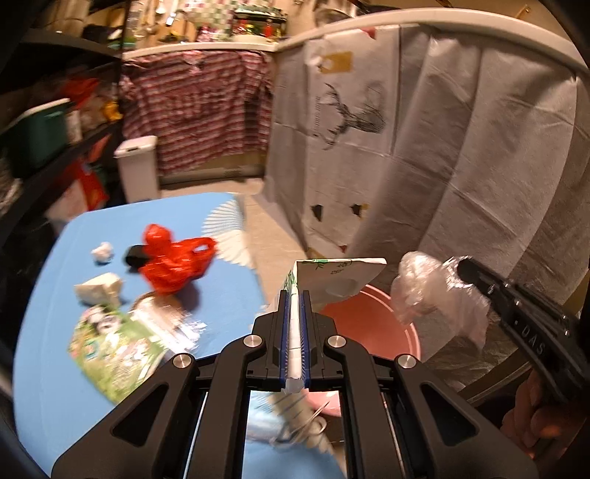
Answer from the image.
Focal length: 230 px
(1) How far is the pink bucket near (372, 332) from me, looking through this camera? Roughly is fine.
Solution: 41 cm.
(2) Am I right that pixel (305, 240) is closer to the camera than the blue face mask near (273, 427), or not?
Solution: no
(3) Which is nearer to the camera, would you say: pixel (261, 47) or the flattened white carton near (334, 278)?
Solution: Looks like the flattened white carton near (334, 278).
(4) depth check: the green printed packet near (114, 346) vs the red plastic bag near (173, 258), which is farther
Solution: The red plastic bag, I'd say.
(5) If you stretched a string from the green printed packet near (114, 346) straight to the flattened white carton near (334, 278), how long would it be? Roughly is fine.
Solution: About 24 cm.
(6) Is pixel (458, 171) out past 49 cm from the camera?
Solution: no
